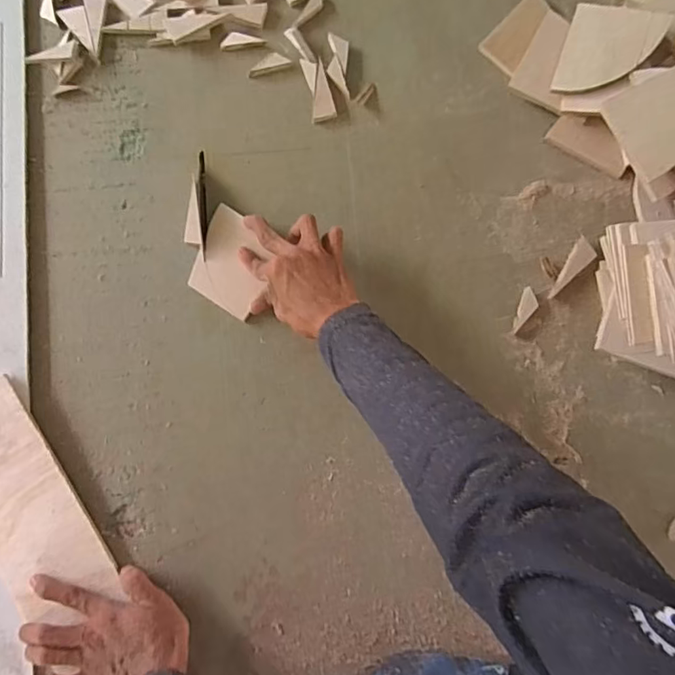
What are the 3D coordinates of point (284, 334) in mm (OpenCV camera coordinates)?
(-61, -3, 591)

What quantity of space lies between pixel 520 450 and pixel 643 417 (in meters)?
0.324

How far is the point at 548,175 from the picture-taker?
63.1 cm

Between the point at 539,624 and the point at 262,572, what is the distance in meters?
0.345

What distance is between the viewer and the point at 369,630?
55.9cm

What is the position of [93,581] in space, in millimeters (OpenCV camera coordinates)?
(-253, 253, 536)

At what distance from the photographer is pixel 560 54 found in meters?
0.608

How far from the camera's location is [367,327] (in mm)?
483

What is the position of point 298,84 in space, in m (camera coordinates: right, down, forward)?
(-0.046, -0.301, 0.620)

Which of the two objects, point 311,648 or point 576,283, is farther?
point 576,283

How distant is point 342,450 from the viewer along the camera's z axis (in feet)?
1.907

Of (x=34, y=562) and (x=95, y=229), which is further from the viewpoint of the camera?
(x=95, y=229)

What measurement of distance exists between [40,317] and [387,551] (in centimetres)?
46.5

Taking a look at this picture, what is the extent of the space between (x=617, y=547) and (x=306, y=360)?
0.361 m

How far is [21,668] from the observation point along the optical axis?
52.9 centimetres

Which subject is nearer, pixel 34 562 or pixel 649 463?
pixel 34 562

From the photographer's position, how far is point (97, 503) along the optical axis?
22.04 inches

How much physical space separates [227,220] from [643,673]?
0.518 meters

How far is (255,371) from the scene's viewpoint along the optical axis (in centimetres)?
58.8

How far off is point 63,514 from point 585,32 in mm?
776

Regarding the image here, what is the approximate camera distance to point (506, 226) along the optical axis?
62.2 cm
